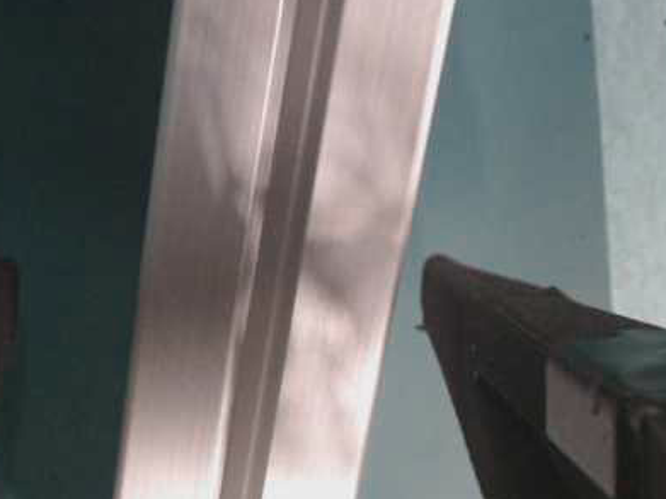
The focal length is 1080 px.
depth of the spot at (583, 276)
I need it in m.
Around 0.192 metres.
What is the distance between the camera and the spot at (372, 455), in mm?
Around 202 millimetres.
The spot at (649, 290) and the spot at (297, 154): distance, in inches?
Around 3.6 inches.
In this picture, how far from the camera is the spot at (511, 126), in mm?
Around 184 millimetres.
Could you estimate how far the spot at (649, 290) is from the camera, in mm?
Around 193 millimetres.
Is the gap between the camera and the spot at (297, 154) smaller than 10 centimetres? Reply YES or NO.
NO.
